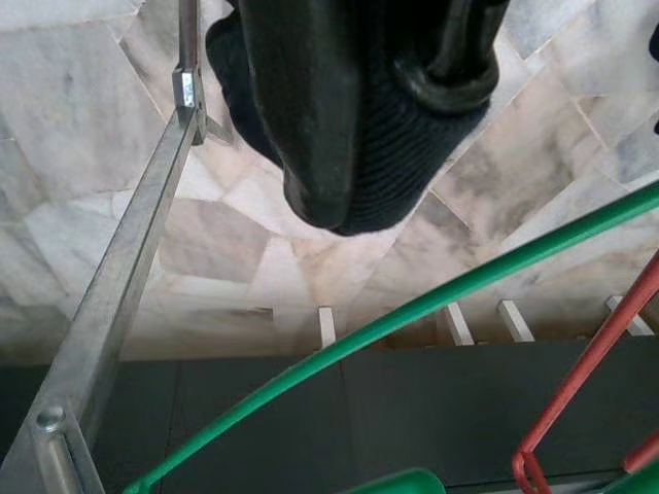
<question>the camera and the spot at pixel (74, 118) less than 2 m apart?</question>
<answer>yes</answer>
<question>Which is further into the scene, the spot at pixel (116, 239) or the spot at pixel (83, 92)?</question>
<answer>the spot at pixel (83, 92)</answer>
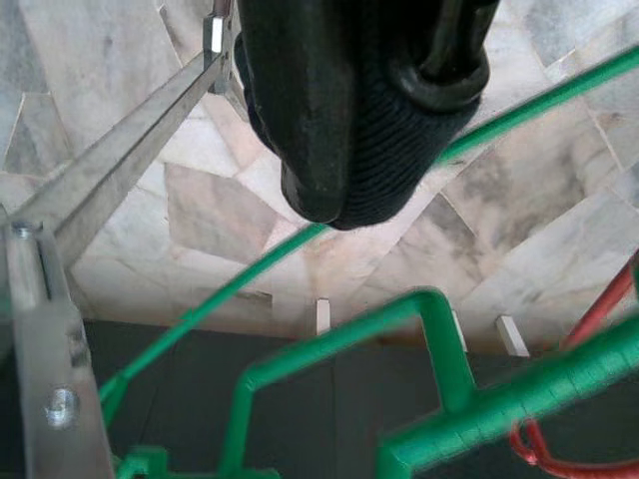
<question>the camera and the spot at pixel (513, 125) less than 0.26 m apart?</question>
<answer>yes</answer>
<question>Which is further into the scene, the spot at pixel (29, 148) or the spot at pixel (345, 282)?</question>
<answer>the spot at pixel (345, 282)</answer>
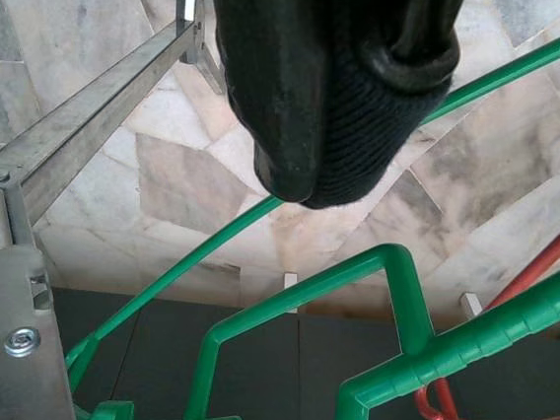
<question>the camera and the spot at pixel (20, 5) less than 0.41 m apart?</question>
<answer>no</answer>
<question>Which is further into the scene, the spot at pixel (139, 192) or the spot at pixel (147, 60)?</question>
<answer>the spot at pixel (139, 192)</answer>
